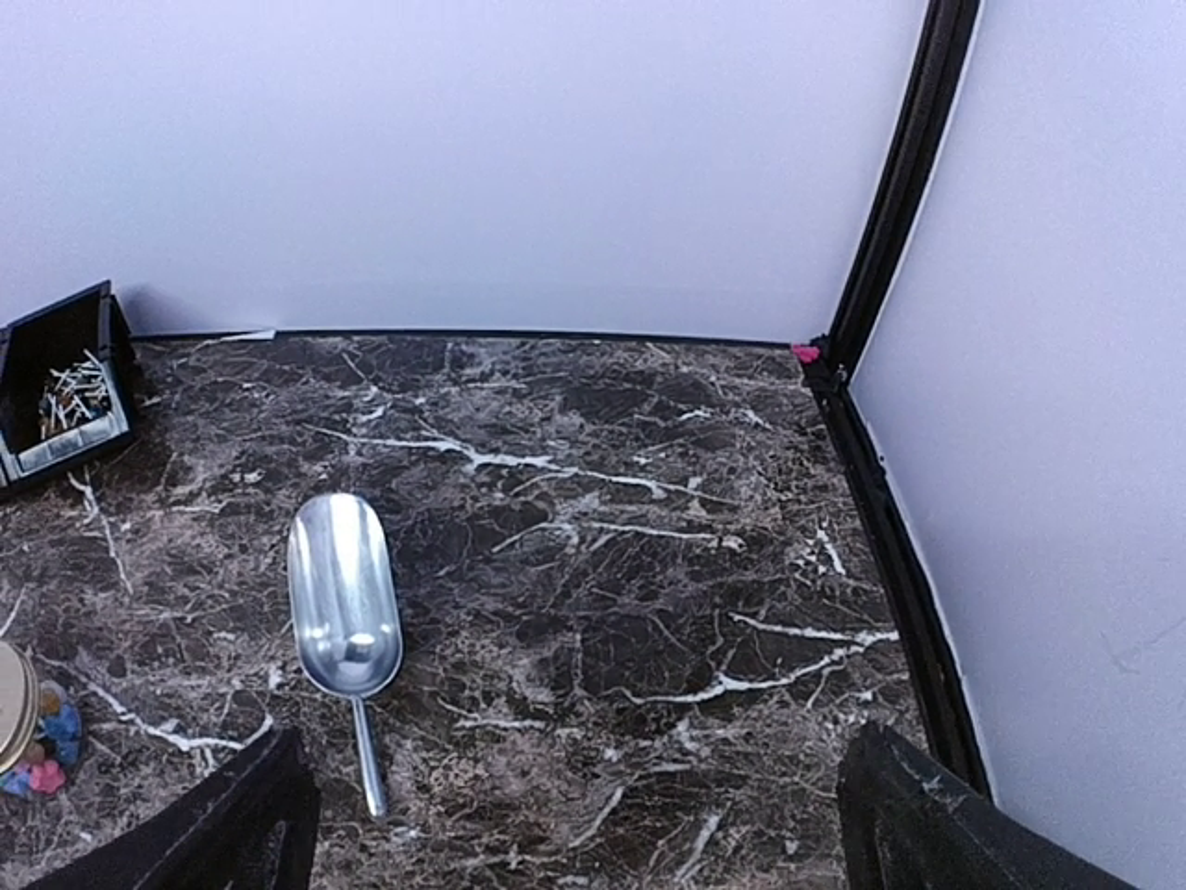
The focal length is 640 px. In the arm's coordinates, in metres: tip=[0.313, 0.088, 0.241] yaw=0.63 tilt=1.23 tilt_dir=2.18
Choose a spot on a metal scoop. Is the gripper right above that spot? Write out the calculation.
Metal scoop: at (340, 566)
Where the gripper would land: (546, 888)
Error right in the image ≈ -0.117 m
Error up in the image ≈ 0.151 m
Image right, in the arm's axes = (cos(yaw), sin(yaw)) = (cos(0.63), sin(0.63)) = (0.808, 0.589)
Image up, in the arm's axes = (-sin(yaw), cos(yaw)) = (-0.589, 0.808)
Move = error right × image right + error up × image up = -0.117 × (0.808, 0.589) + 0.151 × (-0.589, 0.808) = (-0.183, 0.053) m
Goal = tip + move = (0.313, 0.088) + (-0.183, 0.053) = (0.130, 0.141) m
Length of the move = √((-0.183)² + 0.053²) = 0.191 m
Lined up (within 0.02 m)? 0.191 ≥ 0.02, so no
